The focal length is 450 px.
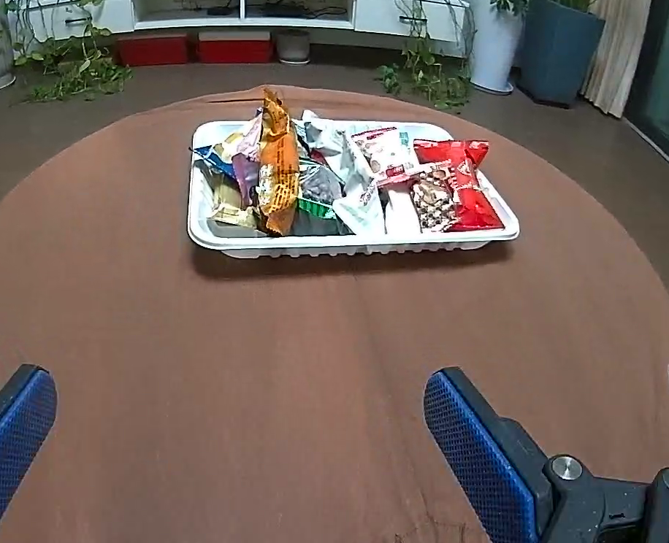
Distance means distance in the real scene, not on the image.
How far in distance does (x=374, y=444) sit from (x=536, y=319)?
0.175 meters

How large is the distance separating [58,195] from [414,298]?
0.350 m

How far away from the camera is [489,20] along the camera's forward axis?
184.6 cm

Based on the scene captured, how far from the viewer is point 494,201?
1.315ft

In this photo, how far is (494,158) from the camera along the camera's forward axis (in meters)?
0.532

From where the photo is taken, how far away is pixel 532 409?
0.927 ft

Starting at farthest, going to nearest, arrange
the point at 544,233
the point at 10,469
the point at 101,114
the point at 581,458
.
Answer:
the point at 101,114 → the point at 544,233 → the point at 581,458 → the point at 10,469

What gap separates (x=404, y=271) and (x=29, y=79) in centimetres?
221.5

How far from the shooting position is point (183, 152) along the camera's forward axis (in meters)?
0.464

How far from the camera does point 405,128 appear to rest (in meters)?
0.510

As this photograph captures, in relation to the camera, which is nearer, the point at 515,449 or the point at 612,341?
the point at 515,449

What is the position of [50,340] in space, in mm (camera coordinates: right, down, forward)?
(-195, 52, 271)

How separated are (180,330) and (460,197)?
0.257 meters

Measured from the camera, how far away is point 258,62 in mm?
1994

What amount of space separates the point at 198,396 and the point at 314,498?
0.094 m

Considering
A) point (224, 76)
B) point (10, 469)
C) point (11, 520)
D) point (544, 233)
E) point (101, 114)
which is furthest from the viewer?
point (224, 76)

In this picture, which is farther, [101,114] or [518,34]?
[518,34]

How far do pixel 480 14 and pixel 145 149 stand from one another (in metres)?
1.980

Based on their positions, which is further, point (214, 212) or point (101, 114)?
point (101, 114)

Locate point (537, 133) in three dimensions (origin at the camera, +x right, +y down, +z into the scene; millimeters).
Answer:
(937, -586, 1839)

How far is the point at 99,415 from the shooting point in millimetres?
240

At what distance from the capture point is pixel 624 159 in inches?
73.38

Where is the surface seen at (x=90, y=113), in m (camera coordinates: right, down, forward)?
(-0.931, -0.621, 1.515)
